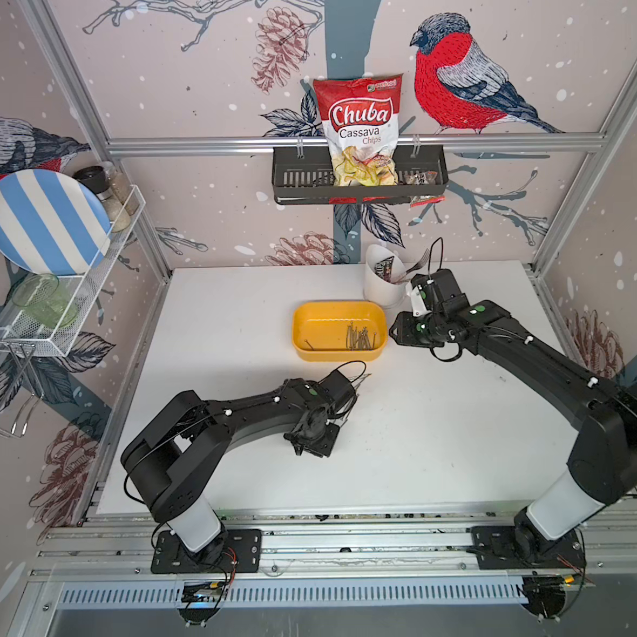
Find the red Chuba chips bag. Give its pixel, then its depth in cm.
(360, 114), 81.3 cm
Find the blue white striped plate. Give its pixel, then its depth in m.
(45, 222), 0.733 m
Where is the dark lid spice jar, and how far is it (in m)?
(95, 178), 0.809 m
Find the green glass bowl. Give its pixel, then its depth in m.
(42, 299), 0.684 m
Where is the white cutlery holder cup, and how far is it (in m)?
(385, 284), 1.026 m
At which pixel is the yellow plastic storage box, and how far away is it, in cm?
(324, 332), 107.9 cm
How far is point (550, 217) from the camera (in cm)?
116.9
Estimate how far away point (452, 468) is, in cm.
85.1
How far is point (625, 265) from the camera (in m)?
0.93
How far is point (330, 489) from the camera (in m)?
0.85
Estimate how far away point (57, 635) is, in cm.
69.1
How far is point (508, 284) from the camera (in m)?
1.21
